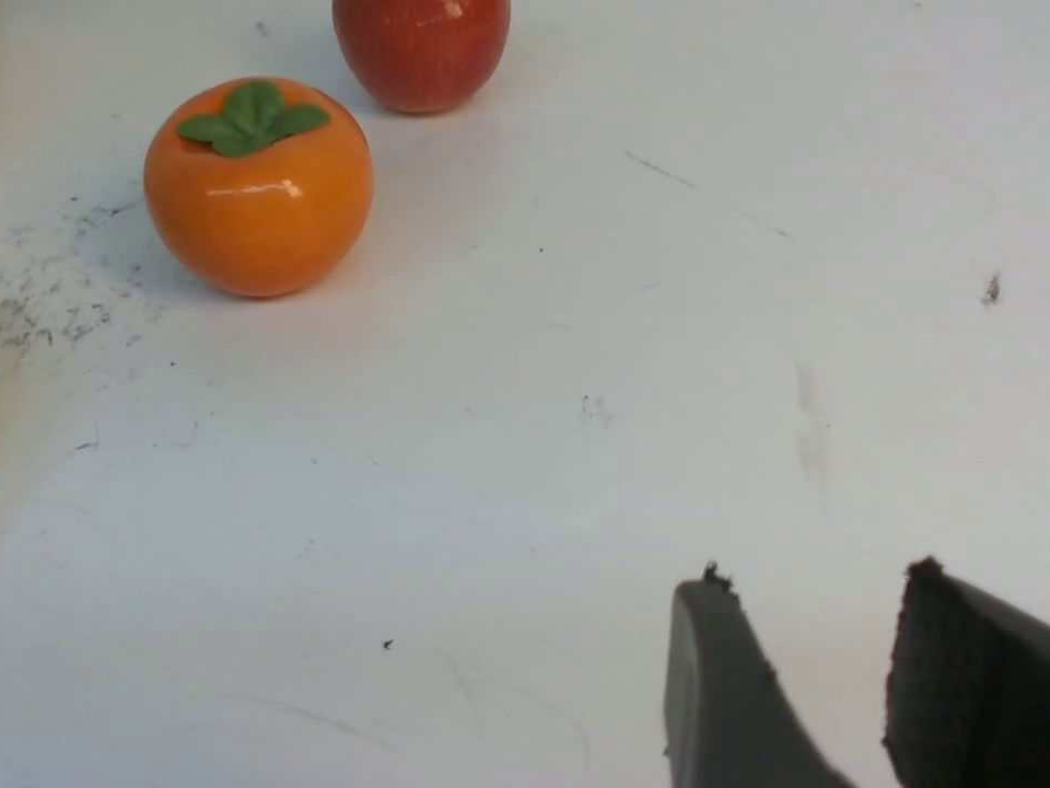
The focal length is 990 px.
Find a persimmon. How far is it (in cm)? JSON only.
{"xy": [258, 162], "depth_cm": 33.5}
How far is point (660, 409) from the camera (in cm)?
31.9
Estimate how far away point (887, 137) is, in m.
0.43
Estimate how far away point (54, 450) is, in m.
0.32
